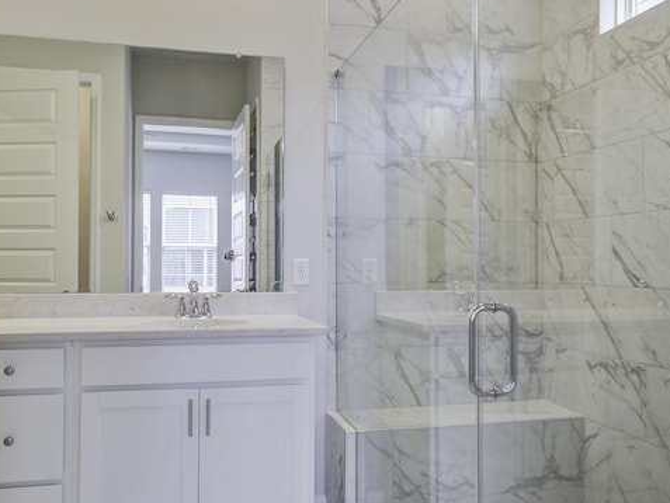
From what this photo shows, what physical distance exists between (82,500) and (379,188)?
1.53 meters

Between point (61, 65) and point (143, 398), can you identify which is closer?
point (143, 398)

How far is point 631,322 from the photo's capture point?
1662mm

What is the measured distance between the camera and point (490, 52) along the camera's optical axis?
1863 mm

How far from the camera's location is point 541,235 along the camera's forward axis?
6.41 feet

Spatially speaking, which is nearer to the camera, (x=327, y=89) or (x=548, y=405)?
(x=548, y=405)

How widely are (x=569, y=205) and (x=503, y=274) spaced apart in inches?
14.7

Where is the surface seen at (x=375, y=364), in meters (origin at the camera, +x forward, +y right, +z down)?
(2.17, 0.16, 0.45)

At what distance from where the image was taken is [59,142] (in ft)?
7.34

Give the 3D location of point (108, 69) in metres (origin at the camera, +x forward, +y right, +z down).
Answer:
(2.30, -0.97, -0.78)

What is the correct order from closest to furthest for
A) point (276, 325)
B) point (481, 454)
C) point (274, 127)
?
point (481, 454), point (276, 325), point (274, 127)

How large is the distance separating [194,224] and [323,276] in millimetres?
627

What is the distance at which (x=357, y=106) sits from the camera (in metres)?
2.35

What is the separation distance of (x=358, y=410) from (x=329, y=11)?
1.81m

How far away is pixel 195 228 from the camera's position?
7.82 feet

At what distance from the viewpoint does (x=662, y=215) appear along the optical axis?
4.80 feet

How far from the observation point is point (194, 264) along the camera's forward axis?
93.1 inches

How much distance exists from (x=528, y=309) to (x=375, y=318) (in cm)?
59

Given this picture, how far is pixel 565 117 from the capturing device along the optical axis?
196cm

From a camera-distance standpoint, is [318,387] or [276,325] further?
[318,387]

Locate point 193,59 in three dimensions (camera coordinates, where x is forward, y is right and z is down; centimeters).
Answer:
(239, -63, -85)

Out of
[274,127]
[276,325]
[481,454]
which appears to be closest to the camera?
[481,454]

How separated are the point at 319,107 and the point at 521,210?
108cm
